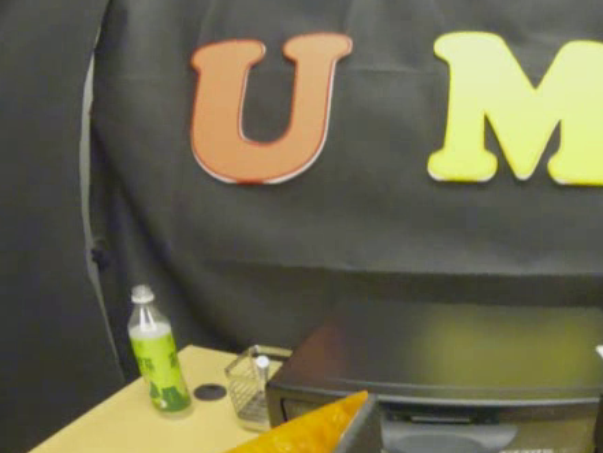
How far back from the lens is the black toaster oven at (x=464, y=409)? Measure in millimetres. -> around 260 millimetres
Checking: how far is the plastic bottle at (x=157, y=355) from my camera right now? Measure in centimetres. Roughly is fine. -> around 52 centimetres
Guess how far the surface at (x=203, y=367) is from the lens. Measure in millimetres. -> around 672 millimetres
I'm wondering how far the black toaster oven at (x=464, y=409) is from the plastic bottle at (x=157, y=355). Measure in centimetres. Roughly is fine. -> around 39 centimetres
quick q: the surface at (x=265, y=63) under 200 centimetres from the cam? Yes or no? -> yes
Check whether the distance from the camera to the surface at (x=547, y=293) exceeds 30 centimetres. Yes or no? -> yes
